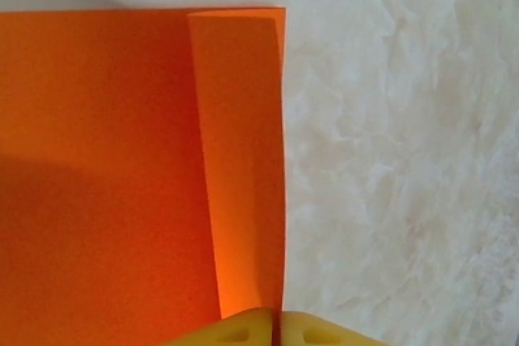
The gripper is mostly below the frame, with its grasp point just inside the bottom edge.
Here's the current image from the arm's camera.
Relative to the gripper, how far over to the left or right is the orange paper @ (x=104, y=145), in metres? left 0.040
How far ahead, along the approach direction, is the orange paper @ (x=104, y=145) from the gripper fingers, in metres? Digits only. 0.037
